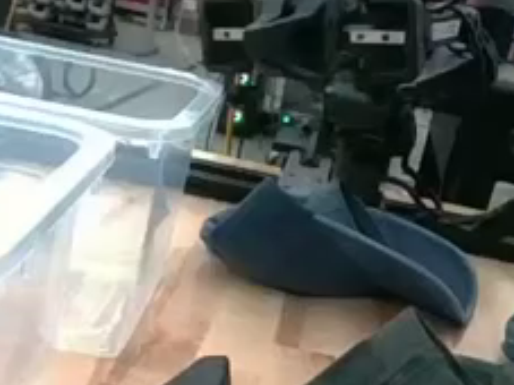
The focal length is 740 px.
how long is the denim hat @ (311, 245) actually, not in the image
The overall length of the denim hat @ (311, 245) works out to 20.7cm.

